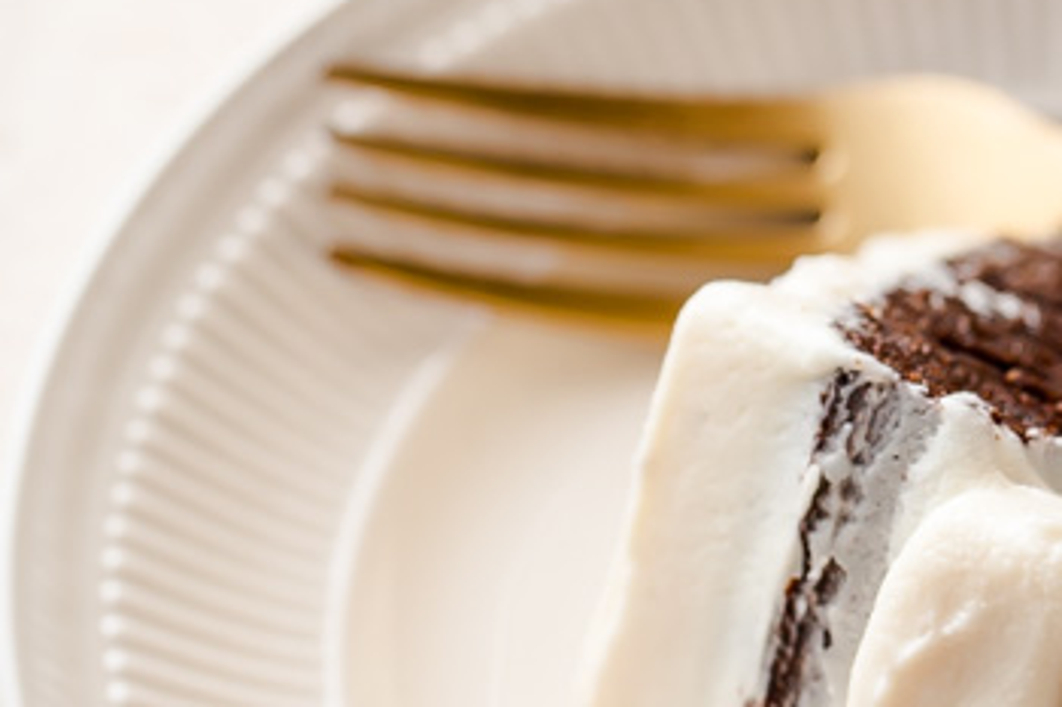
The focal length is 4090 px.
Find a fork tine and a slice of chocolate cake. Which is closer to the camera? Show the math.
Fork tine: pixel (605, 104), depth ≈ 35.5 cm
Slice of chocolate cake: pixel (829, 520), depth ≈ 30.3 cm
Compare the depths: 30.3 < 35.5
Closer to the camera: slice of chocolate cake
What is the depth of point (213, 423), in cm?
33.9
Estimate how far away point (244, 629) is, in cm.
32.8
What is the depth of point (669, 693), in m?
0.31
